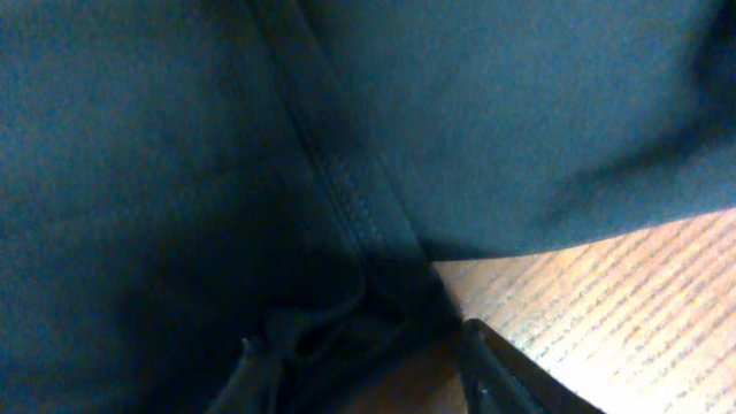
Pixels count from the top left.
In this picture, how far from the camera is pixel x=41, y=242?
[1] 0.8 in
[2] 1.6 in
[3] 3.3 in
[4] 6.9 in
3
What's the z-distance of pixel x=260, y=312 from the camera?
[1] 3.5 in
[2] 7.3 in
1
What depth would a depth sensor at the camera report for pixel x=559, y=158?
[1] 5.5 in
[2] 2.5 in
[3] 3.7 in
3
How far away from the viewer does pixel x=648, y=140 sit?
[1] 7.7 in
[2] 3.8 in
2
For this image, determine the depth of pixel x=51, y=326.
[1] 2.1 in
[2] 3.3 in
2
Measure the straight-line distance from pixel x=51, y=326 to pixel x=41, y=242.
0.8 in.
